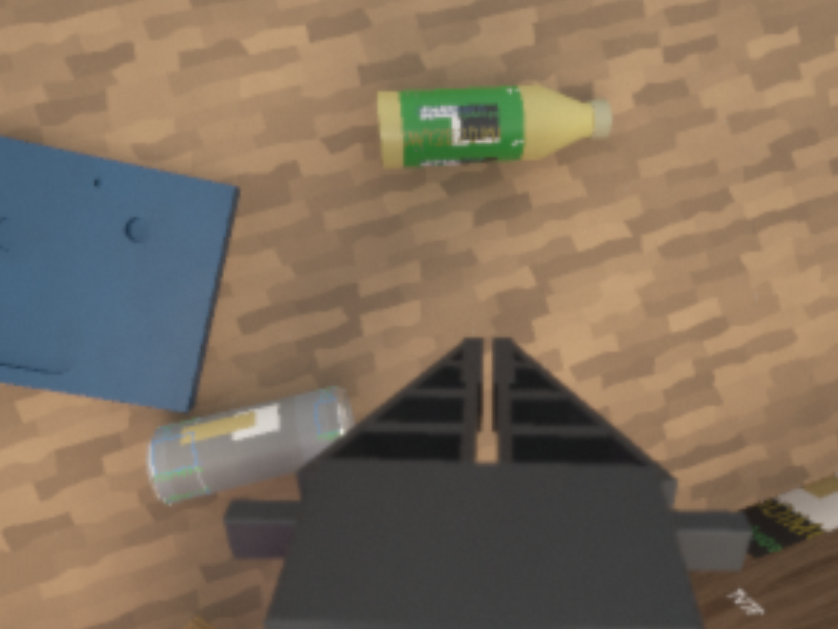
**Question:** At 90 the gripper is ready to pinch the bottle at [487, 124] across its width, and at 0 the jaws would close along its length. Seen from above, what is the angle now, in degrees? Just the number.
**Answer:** 6

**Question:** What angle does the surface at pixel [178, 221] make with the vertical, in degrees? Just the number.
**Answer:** 90

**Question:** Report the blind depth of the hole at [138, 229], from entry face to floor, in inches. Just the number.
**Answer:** 0.3

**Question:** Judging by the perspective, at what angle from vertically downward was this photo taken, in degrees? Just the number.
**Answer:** 6

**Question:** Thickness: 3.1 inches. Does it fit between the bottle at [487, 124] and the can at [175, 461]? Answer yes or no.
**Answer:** Yes.

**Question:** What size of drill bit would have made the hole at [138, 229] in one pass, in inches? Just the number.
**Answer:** 0.7

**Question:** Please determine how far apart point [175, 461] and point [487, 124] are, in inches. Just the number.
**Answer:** 12.3

